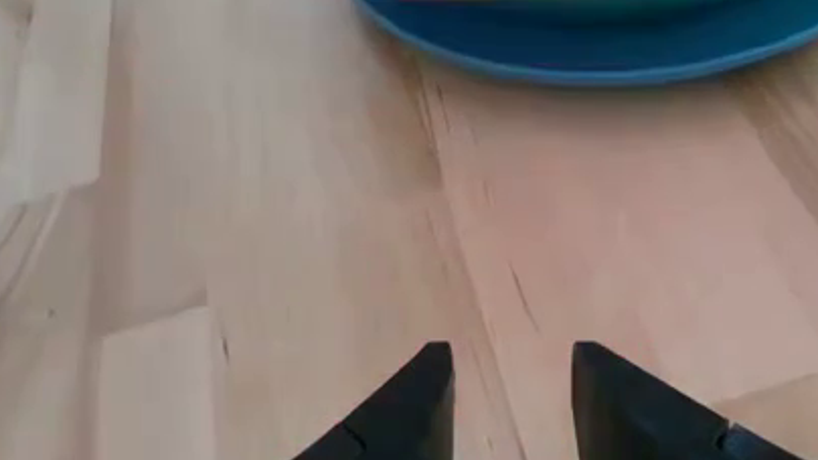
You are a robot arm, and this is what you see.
Which vertical way does the arm shift, in its camera's picture, to aim straight at the blue plate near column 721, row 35?
[A] up [B] down
=> [A]
Left or right of the claw is the blue plate?
[A] left [B] right
=> [B]
Is the blue plate still farther away than 70 mm along the line the tool tip is pointing?
[A] Yes [B] No
=> [A]
